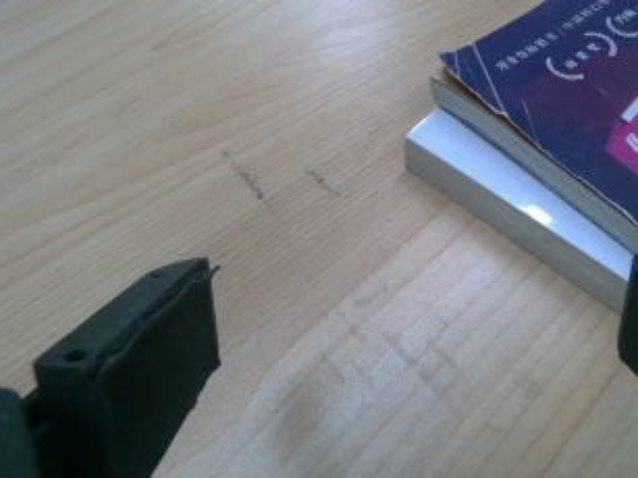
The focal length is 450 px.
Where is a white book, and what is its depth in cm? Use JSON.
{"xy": [454, 161], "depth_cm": 14.9}
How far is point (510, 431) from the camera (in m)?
0.125
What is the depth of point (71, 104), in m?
0.199
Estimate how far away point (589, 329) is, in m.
0.137
